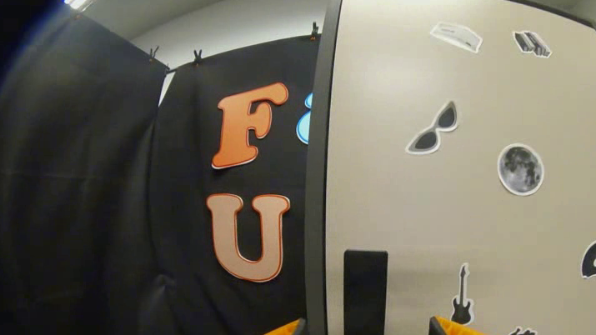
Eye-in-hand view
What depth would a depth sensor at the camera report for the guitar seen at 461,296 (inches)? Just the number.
6.4

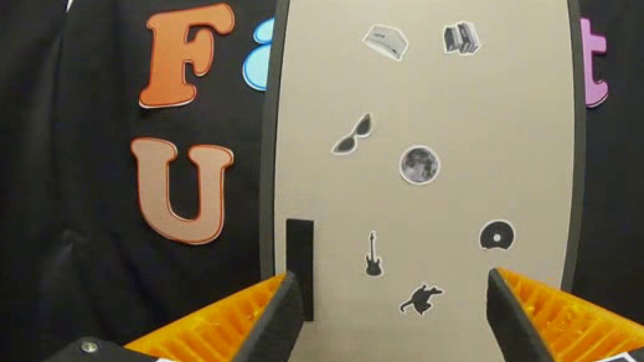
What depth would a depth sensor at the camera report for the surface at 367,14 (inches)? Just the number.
17.5

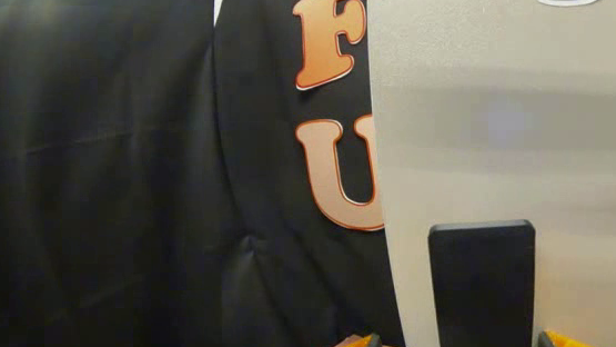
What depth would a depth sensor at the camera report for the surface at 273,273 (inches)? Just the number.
46.3

